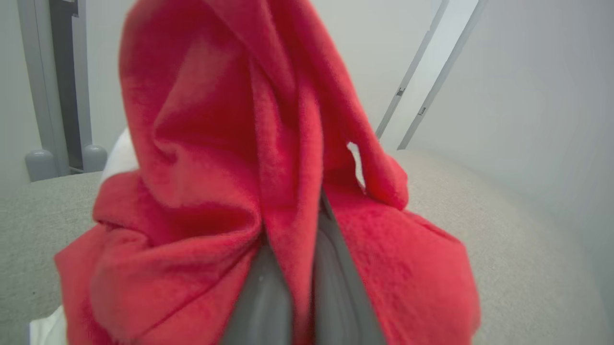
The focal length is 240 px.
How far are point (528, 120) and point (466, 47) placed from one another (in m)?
0.361

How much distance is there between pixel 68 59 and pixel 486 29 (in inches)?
45.58

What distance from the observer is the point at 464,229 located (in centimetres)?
37.0

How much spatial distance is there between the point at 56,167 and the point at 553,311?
0.808 metres

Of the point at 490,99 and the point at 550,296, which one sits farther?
the point at 490,99

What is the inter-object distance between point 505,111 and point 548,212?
33.5cm

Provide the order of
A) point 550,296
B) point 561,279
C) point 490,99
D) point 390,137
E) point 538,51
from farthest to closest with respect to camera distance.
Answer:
point 390,137 > point 490,99 > point 538,51 > point 561,279 > point 550,296

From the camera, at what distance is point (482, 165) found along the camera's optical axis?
0.813m

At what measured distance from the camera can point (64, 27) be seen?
33.0 centimetres

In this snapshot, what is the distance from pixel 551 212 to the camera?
2.078 ft

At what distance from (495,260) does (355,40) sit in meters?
0.677

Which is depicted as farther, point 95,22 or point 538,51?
point 538,51

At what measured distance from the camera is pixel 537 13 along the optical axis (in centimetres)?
65.7

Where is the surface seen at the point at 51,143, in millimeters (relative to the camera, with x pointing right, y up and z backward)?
(-453, 49, -398)

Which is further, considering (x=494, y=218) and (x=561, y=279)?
(x=494, y=218)

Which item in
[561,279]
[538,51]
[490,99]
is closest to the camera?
[561,279]

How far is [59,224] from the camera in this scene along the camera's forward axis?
18.3cm

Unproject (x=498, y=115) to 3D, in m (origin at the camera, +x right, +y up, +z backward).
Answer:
(0.655, 0.189, -0.774)

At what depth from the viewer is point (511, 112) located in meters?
0.736

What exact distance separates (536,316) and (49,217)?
0.499m

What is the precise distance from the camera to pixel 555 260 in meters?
0.389

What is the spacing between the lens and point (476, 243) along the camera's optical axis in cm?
34.5

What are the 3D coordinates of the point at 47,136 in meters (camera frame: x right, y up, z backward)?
(-0.449, 0.059, -0.388)
